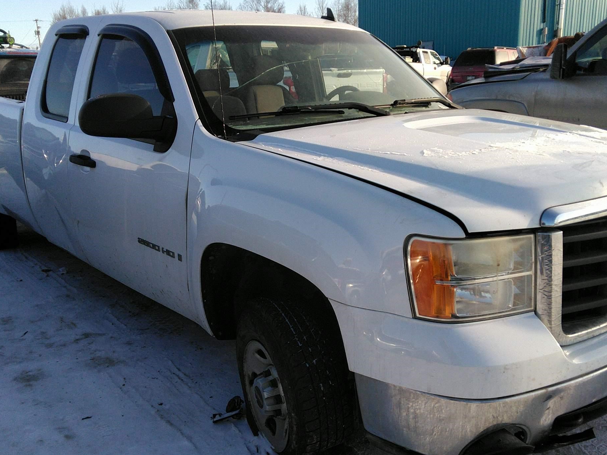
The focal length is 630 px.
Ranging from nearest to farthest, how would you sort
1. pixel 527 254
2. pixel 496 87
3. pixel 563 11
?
pixel 527 254, pixel 496 87, pixel 563 11

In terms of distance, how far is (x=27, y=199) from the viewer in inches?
173

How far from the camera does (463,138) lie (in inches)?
101

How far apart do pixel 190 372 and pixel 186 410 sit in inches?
15.3

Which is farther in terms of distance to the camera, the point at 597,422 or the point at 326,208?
the point at 597,422

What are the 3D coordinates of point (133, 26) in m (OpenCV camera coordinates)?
(-0.88, -1.04, 3.33)

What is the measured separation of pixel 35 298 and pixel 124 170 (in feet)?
6.22

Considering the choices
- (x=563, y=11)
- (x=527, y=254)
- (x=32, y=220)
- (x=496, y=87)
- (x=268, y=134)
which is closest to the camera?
(x=527, y=254)

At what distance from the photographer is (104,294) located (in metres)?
4.57

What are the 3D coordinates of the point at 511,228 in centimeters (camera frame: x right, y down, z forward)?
(61, 0, 184)

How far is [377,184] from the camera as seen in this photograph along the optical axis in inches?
79.2

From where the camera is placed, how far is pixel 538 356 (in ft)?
5.98

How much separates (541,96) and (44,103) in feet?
15.1

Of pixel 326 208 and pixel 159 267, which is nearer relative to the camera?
pixel 326 208

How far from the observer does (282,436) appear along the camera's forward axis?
7.86ft

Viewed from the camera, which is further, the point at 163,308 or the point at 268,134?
the point at 163,308

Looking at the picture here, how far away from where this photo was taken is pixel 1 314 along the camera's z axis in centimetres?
424

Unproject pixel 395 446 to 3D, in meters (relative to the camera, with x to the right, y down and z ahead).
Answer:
(0.30, 0.71, 1.99)

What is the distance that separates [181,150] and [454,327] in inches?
59.8

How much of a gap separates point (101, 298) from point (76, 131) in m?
1.37

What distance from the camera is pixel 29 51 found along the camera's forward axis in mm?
9015

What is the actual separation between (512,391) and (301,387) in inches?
28.4

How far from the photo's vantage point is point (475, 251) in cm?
184
